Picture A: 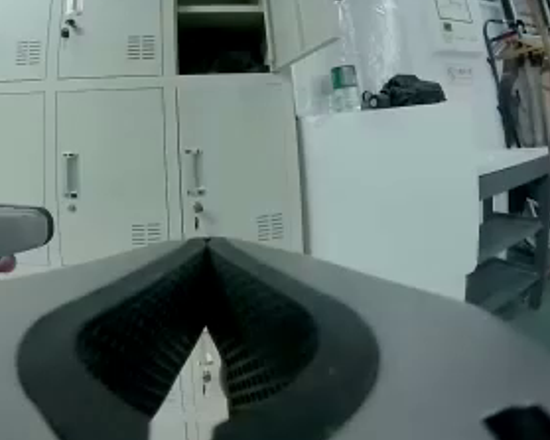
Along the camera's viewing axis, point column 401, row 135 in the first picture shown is 73.9 cm out.
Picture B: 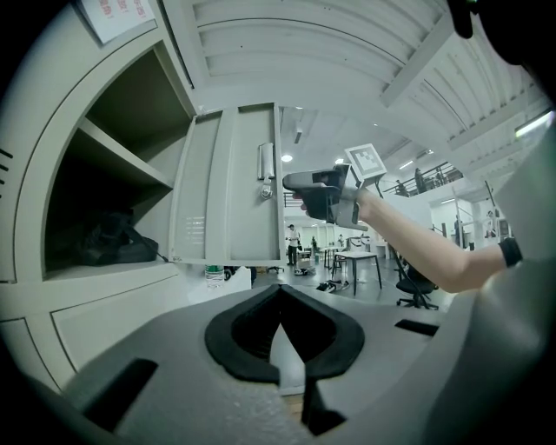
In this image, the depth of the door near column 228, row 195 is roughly 29.3 cm.
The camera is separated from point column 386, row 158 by 479.8 cm.
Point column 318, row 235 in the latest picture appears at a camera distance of 567.9 cm.
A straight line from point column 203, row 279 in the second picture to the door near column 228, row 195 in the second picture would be 32.4 cm long.
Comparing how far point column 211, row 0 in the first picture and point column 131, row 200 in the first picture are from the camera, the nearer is point column 131, row 200 in the first picture.
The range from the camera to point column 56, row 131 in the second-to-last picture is 55.0 cm.
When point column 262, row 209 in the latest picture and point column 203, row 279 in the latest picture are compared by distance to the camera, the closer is point column 262, row 209 in the latest picture.
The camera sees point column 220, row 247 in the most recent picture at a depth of 27.1 cm.
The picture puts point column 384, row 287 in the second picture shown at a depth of 217.7 cm.
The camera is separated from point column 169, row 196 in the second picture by 30.1 cm.
